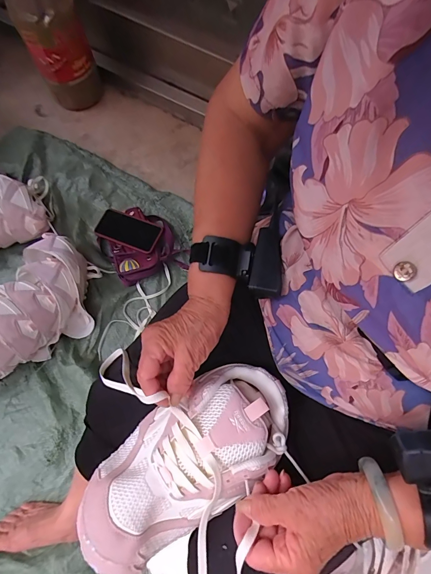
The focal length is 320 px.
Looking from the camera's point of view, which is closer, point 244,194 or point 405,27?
point 405,27

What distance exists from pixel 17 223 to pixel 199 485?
0.716 m

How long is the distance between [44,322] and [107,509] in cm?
46.6

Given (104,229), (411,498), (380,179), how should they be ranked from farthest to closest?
(104,229), (411,498), (380,179)

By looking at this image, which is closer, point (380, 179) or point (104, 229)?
point (380, 179)

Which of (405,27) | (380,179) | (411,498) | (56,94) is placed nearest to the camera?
(405,27)

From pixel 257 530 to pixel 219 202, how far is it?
0.303 m

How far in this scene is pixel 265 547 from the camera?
0.251 m

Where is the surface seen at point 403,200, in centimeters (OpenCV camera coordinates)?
(11.4, -5.1, 19.5)

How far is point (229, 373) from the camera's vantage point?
0.362 m

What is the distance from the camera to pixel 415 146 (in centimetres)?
18.6

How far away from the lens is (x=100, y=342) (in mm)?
745

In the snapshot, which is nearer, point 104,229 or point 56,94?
point 104,229

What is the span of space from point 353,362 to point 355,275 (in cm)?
9.7

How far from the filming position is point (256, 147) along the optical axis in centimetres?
31.8

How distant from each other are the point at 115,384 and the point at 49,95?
3.307 feet

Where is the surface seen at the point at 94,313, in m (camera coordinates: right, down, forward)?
(-0.292, 0.068, 0.769)

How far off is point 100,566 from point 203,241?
0.329 meters

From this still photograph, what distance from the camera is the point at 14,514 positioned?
596 mm

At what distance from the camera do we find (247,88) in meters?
0.281

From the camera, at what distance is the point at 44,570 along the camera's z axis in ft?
1.821

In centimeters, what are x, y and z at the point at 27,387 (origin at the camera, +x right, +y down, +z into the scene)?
(-41.7, 22.8, 69.7)

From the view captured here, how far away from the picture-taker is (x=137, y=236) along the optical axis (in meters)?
0.819
